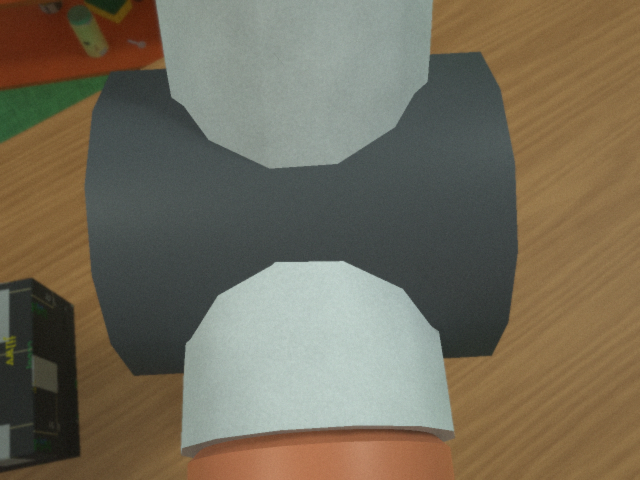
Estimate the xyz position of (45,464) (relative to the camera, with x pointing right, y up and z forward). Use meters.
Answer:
(-0.200, -0.164, 0.439)

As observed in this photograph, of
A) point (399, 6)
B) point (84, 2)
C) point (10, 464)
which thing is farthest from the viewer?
point (84, 2)

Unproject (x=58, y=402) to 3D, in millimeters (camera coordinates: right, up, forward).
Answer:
(-182, -113, 419)

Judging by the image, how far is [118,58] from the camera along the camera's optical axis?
167.1 cm

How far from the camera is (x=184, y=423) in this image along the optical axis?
147mm

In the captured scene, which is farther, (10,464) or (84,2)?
(84,2)

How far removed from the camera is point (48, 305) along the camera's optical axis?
0.432m

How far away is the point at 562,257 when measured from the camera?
0.490 metres

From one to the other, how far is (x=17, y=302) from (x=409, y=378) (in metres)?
0.350

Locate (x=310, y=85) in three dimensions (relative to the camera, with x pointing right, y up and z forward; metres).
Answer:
(-0.002, 0.035, 0.135)

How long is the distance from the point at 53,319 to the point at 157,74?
327 millimetres

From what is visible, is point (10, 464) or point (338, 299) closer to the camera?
point (338, 299)

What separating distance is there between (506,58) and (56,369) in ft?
1.529

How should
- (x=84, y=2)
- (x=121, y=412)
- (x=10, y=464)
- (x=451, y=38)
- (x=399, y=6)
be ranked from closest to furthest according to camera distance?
(x=399, y=6) < (x=10, y=464) < (x=121, y=412) < (x=451, y=38) < (x=84, y=2)

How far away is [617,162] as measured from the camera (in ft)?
1.709

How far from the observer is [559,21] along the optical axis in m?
0.577

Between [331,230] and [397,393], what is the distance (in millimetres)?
41

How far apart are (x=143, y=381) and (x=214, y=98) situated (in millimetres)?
365

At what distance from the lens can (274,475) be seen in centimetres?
12.7

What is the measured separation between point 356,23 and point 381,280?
0.196 ft

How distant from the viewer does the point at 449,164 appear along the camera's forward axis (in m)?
0.144

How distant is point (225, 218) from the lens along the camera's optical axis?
14.4 cm

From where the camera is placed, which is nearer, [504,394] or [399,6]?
[399,6]
